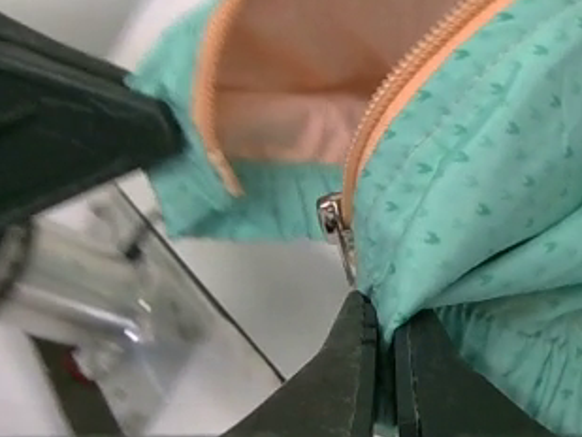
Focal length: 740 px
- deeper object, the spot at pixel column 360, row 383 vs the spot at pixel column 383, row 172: the spot at pixel column 383, row 172
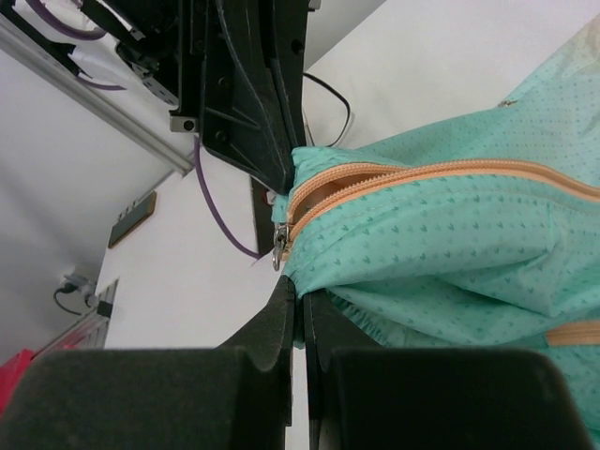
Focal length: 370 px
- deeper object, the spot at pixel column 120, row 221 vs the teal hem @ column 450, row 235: the spot at pixel column 120, row 221
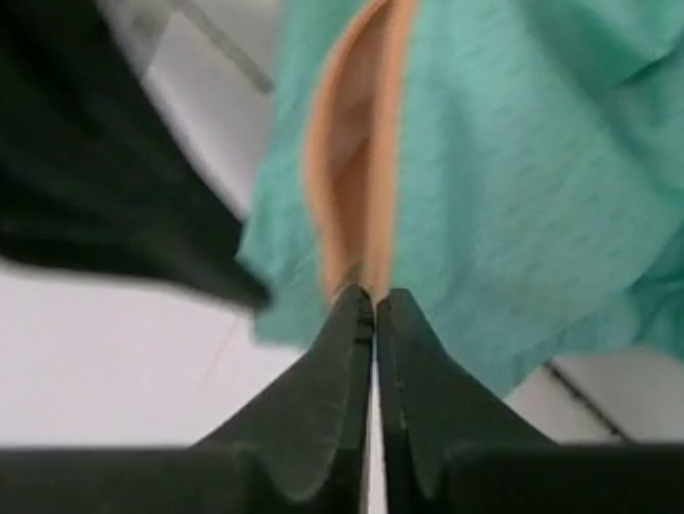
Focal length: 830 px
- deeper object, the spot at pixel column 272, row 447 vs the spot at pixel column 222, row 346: the spot at pixel column 222, row 346
